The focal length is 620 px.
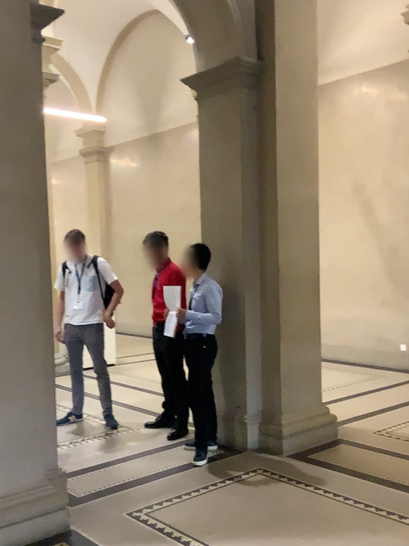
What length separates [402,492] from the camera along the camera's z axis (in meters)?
4.03

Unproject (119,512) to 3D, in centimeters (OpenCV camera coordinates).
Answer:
(-53, 148, 379)

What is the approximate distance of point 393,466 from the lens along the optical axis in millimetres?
4450

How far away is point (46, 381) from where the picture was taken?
3.71 meters

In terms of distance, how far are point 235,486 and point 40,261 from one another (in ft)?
6.62

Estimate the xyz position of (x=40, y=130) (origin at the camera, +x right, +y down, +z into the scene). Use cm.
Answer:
(-98, -85, 371)

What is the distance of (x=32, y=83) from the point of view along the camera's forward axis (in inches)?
143

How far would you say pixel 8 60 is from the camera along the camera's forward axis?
3535 millimetres

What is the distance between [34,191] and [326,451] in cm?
300

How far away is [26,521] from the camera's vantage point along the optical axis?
3.49 meters

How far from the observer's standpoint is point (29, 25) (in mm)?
3634

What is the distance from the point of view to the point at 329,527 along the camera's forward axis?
3548mm

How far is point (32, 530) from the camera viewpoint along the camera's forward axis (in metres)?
3.48

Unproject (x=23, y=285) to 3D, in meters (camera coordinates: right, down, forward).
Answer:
(-1.06, 0.07, 3.61)
